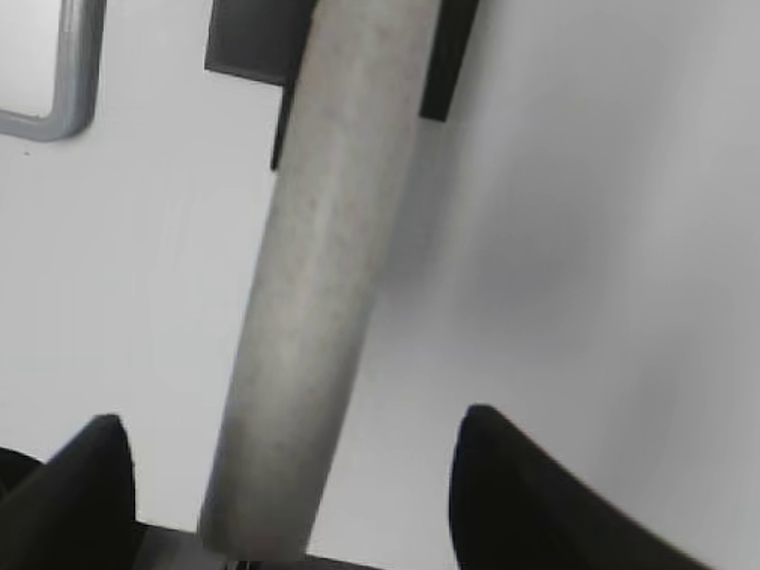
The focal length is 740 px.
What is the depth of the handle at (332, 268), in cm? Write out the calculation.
Real span ≈ 1.9 cm
Edge pixels: (259, 252), (377, 279)
Span in the image = sqrt((377 - 259)^2 + (279 - 252)^2) = 121 px
Depth = focal length * real span / span in the image = 740 * 1.9 / 121 = 11.6 cm
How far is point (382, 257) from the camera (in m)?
0.12
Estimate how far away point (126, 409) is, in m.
0.29
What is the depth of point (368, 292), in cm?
11.7
